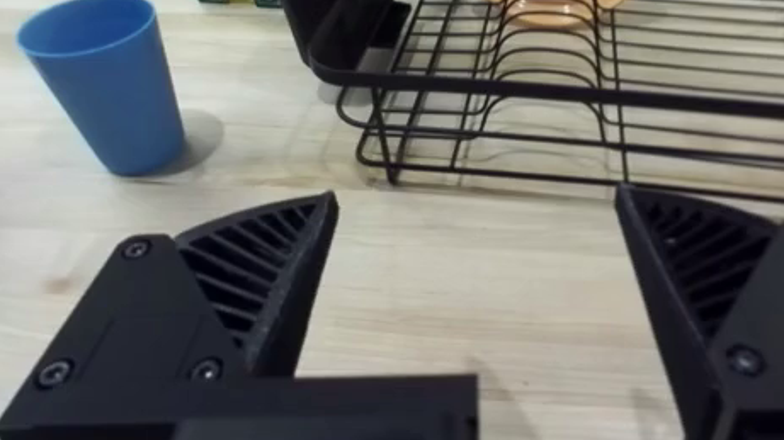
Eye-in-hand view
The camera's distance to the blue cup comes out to 14.4 inches.
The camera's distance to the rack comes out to 20.5 inches.
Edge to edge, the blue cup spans 2.6 inches.
